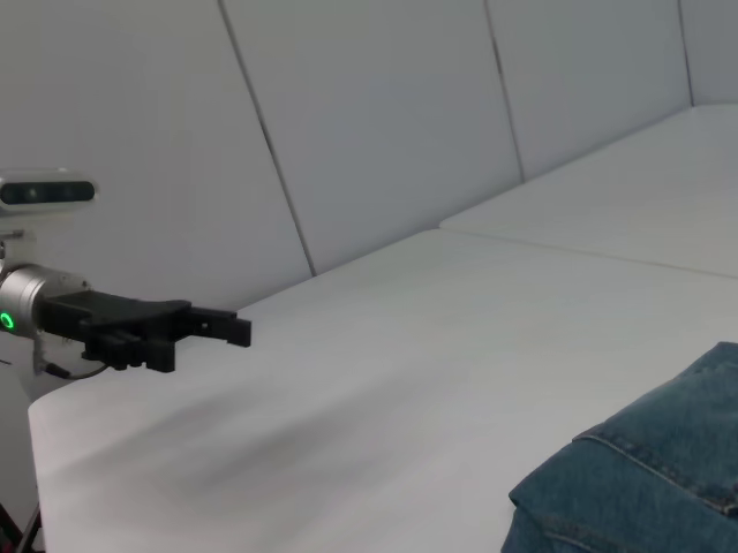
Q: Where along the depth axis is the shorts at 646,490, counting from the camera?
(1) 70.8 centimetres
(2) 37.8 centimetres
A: (2)
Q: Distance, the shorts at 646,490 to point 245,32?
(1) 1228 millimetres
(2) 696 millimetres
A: (2)
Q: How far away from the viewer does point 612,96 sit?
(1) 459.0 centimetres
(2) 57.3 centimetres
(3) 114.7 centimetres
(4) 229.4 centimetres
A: (3)
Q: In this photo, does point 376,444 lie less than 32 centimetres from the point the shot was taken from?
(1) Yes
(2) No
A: (2)
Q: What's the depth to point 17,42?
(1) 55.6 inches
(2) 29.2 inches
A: (2)
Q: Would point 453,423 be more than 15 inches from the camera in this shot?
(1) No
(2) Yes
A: (2)
